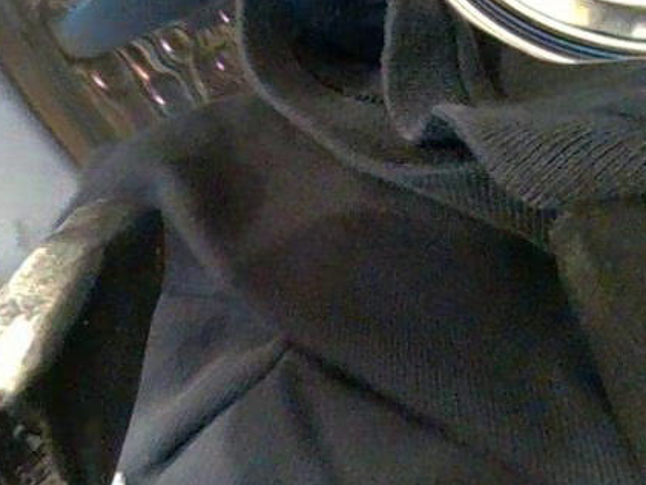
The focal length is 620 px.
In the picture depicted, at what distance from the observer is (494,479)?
0.09 metres

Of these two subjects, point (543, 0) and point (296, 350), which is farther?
point (543, 0)

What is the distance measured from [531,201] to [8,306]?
73mm

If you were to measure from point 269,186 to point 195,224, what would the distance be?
0.067 feet

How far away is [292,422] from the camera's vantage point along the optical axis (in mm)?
101

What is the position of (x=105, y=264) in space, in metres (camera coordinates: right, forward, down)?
(-0.025, 0.070, 0.003)

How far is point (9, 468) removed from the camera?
0.06 metres

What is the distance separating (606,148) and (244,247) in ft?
0.21

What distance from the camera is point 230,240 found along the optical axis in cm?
11.8

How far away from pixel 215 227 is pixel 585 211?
64 mm

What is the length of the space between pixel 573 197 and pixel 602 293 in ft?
0.05

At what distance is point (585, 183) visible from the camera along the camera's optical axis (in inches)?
3.63

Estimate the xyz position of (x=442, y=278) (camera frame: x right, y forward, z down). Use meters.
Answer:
(0.021, 0.112, 0.006)

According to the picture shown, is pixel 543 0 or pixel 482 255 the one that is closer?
pixel 482 255

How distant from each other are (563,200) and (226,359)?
62 mm

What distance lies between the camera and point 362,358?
10.4 centimetres

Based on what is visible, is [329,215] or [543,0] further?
[543,0]

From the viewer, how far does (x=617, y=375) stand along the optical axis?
8.7 cm

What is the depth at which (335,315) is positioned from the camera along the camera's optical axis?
10.9 cm

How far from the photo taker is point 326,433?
0.325 ft

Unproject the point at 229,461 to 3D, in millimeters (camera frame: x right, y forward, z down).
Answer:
(-16, 103, 37)
